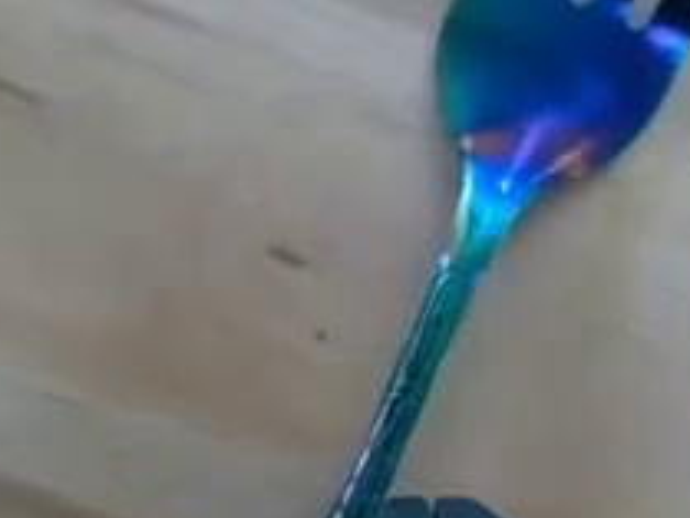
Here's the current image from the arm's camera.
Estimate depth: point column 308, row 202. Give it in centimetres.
11.3
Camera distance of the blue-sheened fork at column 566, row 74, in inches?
4.4
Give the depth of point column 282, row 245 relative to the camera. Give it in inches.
4.4
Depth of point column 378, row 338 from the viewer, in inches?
4.4
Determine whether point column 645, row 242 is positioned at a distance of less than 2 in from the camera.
no
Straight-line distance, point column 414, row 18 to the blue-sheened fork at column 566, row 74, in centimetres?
1.7
